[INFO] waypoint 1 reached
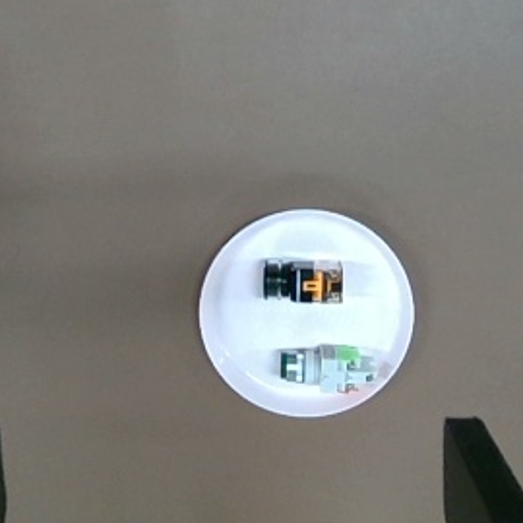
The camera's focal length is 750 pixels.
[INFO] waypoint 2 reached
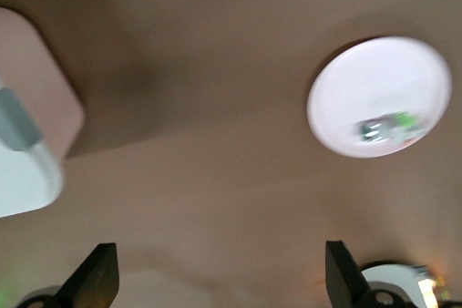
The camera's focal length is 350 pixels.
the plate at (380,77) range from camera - 47 centimetres
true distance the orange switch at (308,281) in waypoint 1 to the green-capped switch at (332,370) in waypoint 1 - 9 centimetres
